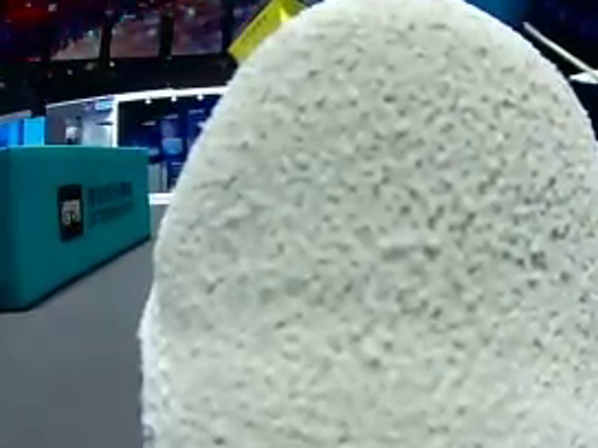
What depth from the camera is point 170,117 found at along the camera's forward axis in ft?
17.141

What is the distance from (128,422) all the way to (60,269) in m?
0.285

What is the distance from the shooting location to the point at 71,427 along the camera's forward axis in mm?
185

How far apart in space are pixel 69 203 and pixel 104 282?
90 mm

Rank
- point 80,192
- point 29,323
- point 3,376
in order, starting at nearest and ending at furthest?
point 3,376, point 29,323, point 80,192

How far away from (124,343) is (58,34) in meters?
6.066

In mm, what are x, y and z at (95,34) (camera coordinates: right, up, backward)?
(-2552, 2381, -5009)

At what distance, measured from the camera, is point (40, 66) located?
4.997m

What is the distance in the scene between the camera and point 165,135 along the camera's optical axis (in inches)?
206.55

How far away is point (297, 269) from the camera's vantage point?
0.048 metres

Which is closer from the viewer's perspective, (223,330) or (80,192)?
(223,330)

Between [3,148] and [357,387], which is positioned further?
[3,148]

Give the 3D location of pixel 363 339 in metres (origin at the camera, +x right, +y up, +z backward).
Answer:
(0.006, -0.011, -0.044)

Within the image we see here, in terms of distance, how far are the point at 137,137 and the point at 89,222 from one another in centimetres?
513.5

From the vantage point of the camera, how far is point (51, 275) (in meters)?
0.405

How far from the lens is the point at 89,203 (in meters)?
0.492

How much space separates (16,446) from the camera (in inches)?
6.49

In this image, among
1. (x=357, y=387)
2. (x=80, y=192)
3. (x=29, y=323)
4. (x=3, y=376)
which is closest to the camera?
(x=357, y=387)

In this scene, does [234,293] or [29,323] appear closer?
[234,293]

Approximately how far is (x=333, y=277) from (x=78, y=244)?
483mm

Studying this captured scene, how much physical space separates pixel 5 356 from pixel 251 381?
30.0 centimetres

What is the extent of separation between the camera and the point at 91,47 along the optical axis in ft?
16.518

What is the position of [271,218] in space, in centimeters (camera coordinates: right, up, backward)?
(-0.3, 0.1, -5.0)
